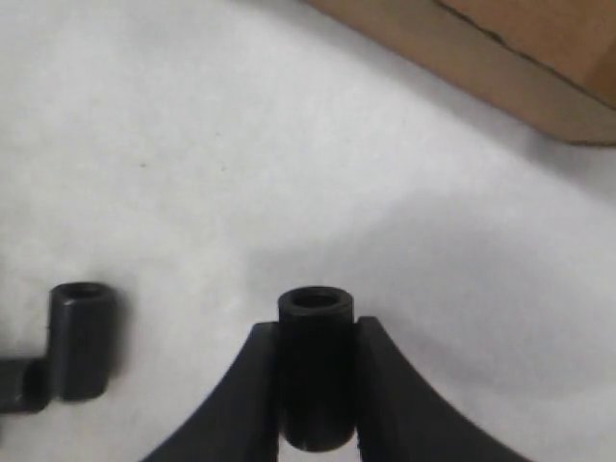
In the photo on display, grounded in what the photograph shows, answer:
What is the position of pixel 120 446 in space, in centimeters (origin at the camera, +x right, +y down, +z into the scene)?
(-7.8, 9.7, 19.5)

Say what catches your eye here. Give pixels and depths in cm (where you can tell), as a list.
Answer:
- cardboard box [500,58]
- black sleeve [315,380]: 10.2 cm

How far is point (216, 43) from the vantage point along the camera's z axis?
171 millimetres

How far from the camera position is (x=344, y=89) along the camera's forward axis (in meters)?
0.168

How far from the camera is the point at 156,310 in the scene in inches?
7.34

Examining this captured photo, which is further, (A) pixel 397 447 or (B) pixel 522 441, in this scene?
(B) pixel 522 441

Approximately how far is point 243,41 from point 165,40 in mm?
29

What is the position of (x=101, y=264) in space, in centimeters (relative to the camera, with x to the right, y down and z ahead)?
(-8.2, 2.1, 18.7)

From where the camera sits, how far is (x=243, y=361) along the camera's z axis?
9.4 centimetres

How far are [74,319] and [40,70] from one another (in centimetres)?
9.3

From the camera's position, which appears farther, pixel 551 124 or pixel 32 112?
pixel 32 112

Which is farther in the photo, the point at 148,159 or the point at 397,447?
the point at 148,159

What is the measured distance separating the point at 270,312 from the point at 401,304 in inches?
1.96

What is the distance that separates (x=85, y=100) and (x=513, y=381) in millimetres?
190

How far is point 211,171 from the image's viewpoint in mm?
177

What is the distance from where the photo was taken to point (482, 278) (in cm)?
17.2

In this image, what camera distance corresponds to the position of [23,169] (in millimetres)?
185

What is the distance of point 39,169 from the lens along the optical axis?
0.604 ft
